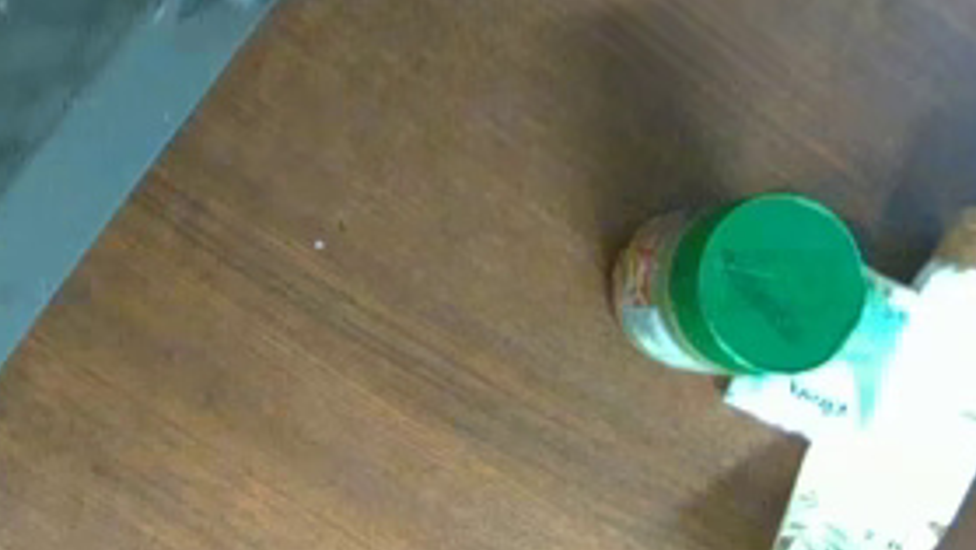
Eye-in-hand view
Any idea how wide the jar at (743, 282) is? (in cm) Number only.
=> 6.0
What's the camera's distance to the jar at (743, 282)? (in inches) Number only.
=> 16.0
